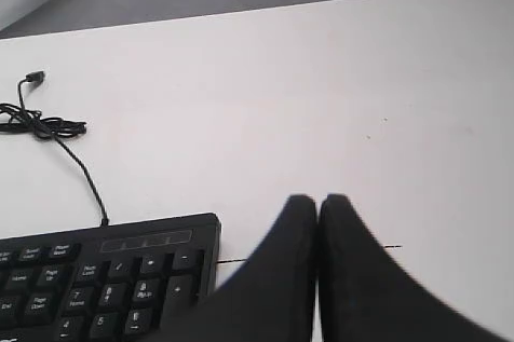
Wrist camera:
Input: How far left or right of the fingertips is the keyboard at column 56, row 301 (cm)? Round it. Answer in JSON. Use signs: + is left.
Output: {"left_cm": 14}
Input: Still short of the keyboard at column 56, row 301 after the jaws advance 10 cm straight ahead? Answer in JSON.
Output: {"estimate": true}
